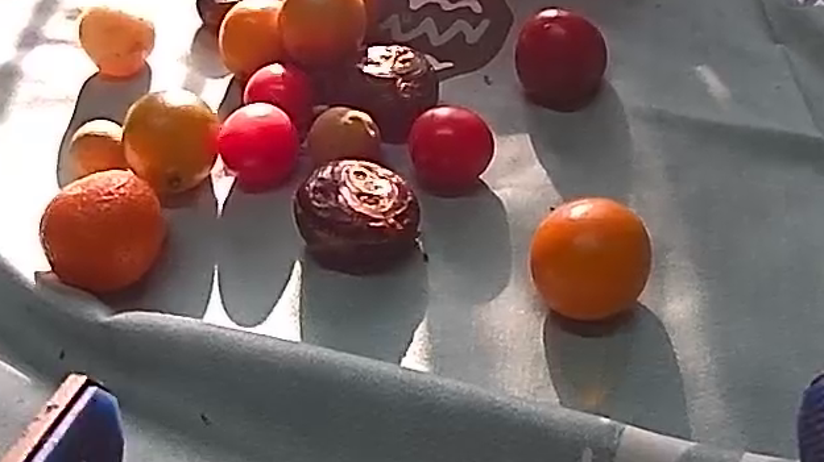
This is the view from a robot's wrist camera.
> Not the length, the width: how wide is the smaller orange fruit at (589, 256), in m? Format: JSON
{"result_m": 0.037}
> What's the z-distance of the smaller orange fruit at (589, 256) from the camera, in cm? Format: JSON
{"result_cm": 24.0}
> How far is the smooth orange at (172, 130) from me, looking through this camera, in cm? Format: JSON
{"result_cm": 28.4}
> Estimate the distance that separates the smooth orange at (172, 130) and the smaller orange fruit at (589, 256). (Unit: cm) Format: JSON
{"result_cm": 15.6}
